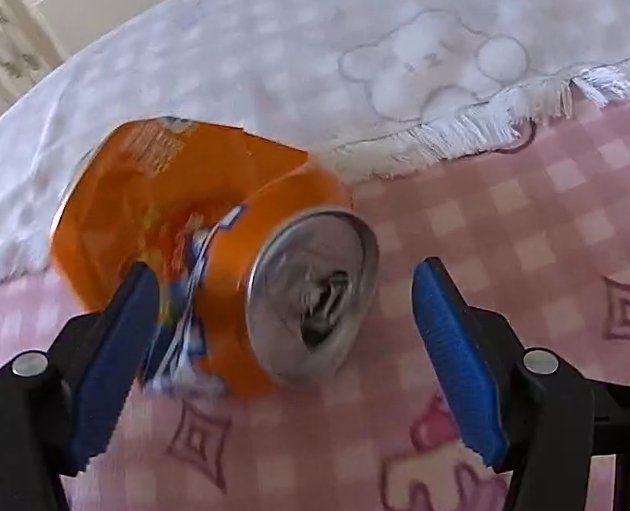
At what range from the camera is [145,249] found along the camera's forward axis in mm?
155

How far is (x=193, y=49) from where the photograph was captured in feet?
0.85

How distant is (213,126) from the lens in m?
0.17

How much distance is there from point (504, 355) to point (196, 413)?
0.359ft

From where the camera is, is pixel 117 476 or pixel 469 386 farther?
pixel 117 476

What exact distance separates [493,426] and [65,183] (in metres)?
0.23

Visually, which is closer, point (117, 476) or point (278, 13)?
point (117, 476)

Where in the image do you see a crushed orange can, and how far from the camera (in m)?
[204, 257], 0.125 m

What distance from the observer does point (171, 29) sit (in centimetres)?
27.7

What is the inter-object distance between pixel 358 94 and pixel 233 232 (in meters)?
0.11

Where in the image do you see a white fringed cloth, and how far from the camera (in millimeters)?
(362,52), 218 millimeters

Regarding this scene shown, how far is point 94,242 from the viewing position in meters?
0.15

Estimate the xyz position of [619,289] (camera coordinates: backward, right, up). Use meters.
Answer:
(-0.138, 0.099, -0.017)

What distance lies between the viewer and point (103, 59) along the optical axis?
0.28 metres

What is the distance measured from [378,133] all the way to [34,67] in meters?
0.76

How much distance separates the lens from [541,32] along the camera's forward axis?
19.3cm

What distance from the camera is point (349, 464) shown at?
13.9 cm

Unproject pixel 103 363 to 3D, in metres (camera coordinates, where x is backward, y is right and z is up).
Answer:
(-0.085, -0.039, -0.022)

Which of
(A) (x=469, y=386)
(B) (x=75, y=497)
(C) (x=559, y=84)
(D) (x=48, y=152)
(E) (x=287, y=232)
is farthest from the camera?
(D) (x=48, y=152)
